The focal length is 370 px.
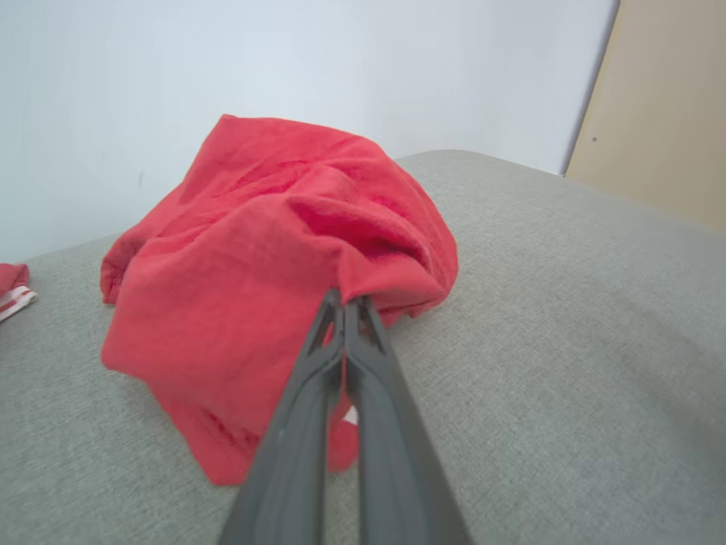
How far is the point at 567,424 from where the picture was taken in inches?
7.61

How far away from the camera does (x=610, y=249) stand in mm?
336

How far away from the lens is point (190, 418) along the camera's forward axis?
0.515 ft

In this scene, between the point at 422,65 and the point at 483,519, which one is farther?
the point at 422,65

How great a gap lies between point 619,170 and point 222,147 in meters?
1.243

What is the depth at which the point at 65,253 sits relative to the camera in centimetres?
30.5

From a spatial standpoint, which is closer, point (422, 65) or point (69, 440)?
point (69, 440)

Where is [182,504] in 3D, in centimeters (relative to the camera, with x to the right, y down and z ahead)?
(-7.5, 9.7, 14.3)

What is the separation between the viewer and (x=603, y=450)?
184 millimetres

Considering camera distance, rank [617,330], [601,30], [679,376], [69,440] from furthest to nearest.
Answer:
1. [601,30]
2. [617,330]
3. [679,376]
4. [69,440]

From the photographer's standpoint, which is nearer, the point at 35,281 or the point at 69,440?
the point at 69,440

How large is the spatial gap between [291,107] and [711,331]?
56.8 cm

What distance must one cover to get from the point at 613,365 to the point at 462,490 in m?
0.137

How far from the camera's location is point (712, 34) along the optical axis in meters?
0.850

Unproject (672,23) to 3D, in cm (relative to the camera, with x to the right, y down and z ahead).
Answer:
(74.9, -60.4, 90.6)

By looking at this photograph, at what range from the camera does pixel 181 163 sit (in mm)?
510

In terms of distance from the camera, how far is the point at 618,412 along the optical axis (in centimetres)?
20.2

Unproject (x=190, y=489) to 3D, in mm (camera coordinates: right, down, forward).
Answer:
(-74, 94, 148)

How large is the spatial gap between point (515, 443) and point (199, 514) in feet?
0.488

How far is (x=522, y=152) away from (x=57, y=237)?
1.086 metres

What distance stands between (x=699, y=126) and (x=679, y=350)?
0.999 metres

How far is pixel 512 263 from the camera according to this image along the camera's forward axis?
0.303m

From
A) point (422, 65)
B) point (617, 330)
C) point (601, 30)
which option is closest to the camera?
point (617, 330)
